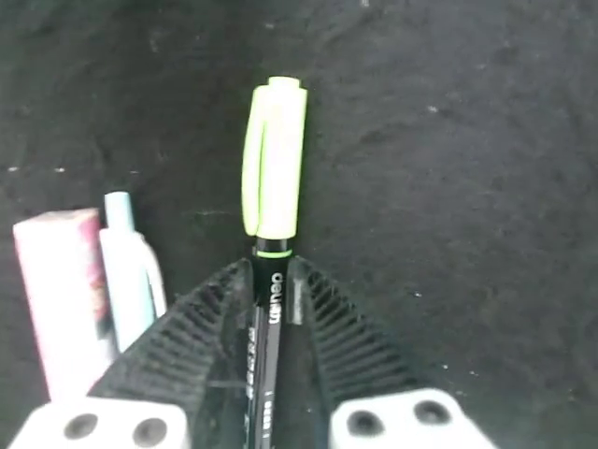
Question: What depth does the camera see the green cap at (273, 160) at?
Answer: ~11.7 cm.

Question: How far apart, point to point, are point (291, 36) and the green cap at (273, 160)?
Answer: ~3.3 cm.

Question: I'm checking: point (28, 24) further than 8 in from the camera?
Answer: No.

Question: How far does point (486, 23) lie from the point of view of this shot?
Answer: ~10.8 cm.

